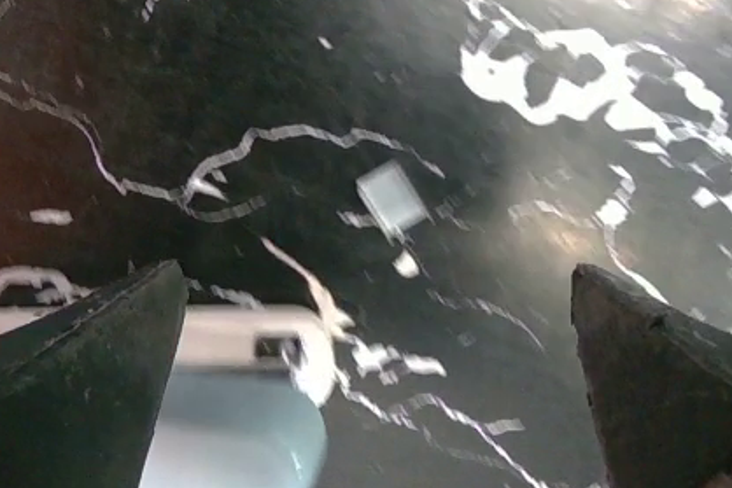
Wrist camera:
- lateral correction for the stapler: Left.
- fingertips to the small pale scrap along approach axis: 3.4 centimeters.
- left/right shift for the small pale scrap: Right by 0.4 centimeters.
